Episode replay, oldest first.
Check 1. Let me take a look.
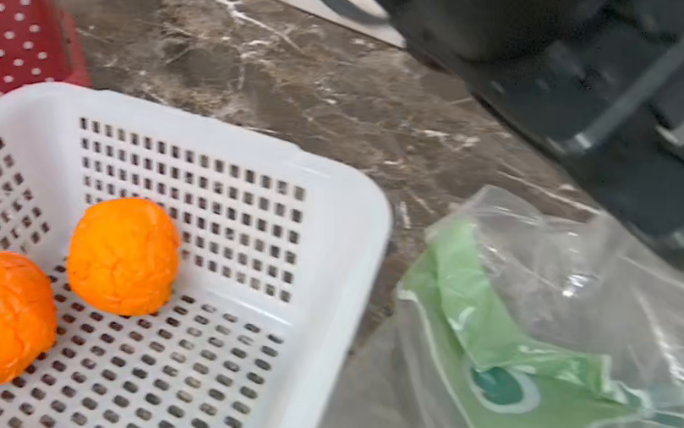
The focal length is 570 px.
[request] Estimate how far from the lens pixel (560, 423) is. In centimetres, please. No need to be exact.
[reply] Roughly 32 cm
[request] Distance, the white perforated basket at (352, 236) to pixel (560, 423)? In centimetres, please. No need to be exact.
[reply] Roughly 13 cm
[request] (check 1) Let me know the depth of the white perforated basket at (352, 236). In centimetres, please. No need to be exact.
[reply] Roughly 31 cm
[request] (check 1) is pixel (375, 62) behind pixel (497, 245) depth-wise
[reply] Yes
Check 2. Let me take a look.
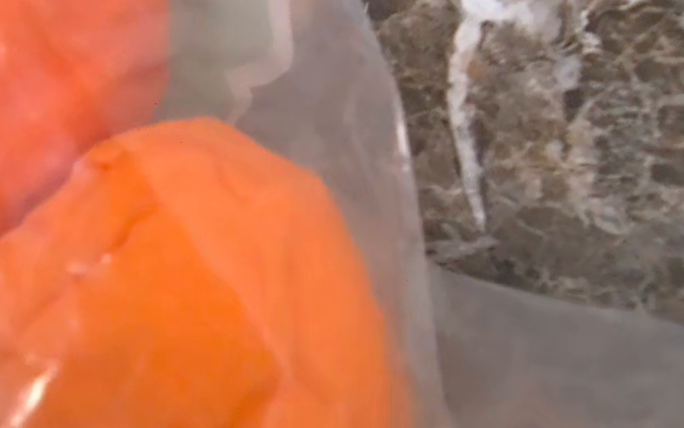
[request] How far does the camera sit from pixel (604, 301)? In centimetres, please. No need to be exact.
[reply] Roughly 13 cm
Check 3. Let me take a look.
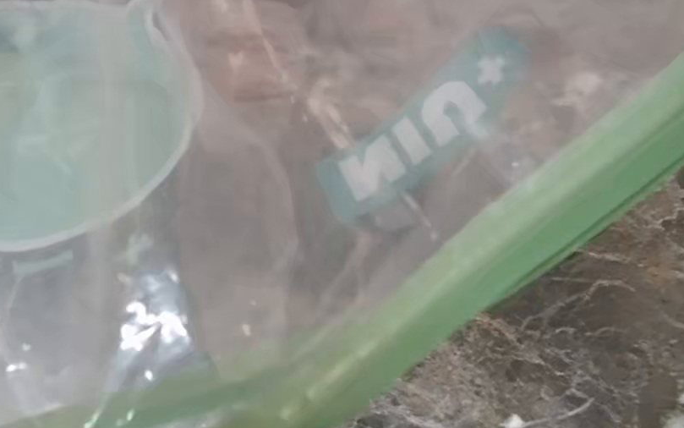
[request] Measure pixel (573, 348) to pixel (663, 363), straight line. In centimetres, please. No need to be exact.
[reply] Roughly 4 cm
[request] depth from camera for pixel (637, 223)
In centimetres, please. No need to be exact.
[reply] Roughly 30 cm
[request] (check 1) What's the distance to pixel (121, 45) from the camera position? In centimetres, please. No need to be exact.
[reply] Roughly 59 cm
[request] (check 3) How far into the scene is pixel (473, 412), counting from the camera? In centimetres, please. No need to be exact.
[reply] Roughly 27 cm
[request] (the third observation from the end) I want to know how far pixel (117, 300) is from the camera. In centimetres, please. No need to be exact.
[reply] Roughly 33 cm
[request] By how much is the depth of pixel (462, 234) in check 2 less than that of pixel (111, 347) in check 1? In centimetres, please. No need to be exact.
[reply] 21 cm
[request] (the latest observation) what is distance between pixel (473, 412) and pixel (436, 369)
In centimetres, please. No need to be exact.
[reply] Roughly 2 cm
